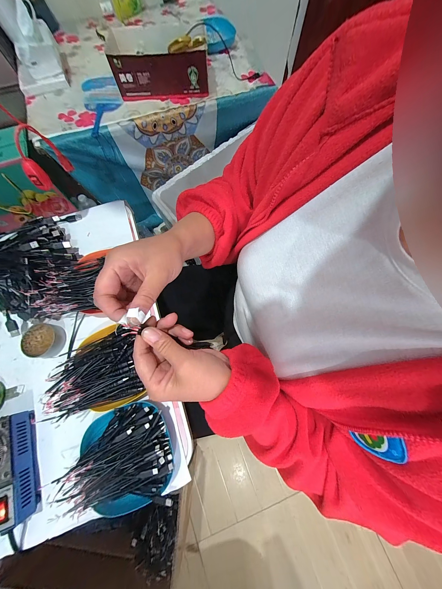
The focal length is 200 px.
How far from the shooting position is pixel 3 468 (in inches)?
11.78

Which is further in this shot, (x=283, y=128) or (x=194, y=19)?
(x=194, y=19)

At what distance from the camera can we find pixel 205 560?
0.66 m

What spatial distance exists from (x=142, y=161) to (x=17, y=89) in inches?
13.94

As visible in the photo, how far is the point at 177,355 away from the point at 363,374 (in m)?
0.17

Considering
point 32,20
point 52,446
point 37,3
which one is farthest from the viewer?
point 37,3

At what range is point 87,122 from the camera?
54.7 cm

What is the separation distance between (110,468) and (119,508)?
5.3cm

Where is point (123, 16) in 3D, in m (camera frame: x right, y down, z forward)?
(-0.350, -0.998, 0.716)

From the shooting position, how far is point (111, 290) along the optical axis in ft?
0.66

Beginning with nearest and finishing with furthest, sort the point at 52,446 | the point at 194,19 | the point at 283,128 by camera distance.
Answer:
the point at 283,128
the point at 52,446
the point at 194,19

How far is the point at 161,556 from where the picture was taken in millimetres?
545

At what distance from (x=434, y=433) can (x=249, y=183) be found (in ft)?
1.04

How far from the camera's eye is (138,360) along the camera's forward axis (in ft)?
0.68

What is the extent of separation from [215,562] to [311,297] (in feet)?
3.27

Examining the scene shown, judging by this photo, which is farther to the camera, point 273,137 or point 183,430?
point 183,430

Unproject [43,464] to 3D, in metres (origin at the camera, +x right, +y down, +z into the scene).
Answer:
(-0.295, 0.284, 0.332)

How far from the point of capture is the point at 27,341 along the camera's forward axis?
37.5cm

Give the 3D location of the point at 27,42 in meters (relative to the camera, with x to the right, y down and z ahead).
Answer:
(-0.479, -0.626, 0.494)

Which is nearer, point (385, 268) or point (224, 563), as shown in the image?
point (385, 268)

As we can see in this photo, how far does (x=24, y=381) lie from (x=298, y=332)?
498mm

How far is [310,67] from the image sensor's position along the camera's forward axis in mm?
192

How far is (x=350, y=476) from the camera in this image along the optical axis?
8.45 inches
